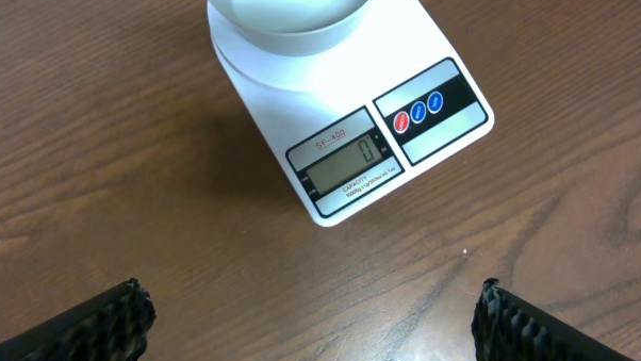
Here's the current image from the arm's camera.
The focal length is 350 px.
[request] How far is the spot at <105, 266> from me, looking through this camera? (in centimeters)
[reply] 25.4 cm.
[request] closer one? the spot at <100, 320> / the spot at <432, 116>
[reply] The spot at <100, 320>.
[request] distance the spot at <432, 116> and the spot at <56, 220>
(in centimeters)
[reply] 29.5 cm.
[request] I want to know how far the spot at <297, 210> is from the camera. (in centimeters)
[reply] 25.7 cm.
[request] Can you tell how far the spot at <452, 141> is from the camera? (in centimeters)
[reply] 24.8 cm.
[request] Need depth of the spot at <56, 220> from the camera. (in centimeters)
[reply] 26.1 cm.
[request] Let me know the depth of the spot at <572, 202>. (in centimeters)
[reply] 25.2 cm.
